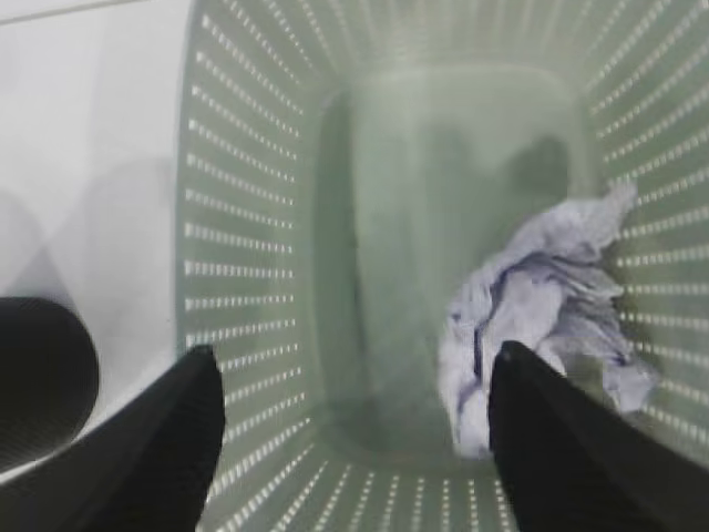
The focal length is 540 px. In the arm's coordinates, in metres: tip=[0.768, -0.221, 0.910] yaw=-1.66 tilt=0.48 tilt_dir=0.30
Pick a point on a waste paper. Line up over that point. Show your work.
Waste paper: at (543, 300)
Going straight down, the gripper lands at: (397, 308)
Error right in the picture ≈ 0.056 m
Error up in the picture ≈ 0.006 m
Picture right, in the arm's axes = (cos(yaw), sin(yaw)) = (cos(-1.66), sin(-1.66)) = (-0.089, -0.996)
Picture up, in the arm's axes = (-sin(yaw), cos(yaw)) = (0.996, -0.089)
Move = error right × picture right + error up × picture up = 0.056 × (-0.089, -0.996) + 0.006 × (0.996, -0.089) = (0.001, -0.056) m
Goal = tip + move = (0.768, -0.221) + (0.001, -0.056) = (0.769, -0.277) m
Length of the move = √(0.001² + (-0.056)²) = 0.056 m
Already lined up (within 0.02 m)? 0.056 ≥ 0.02, so no
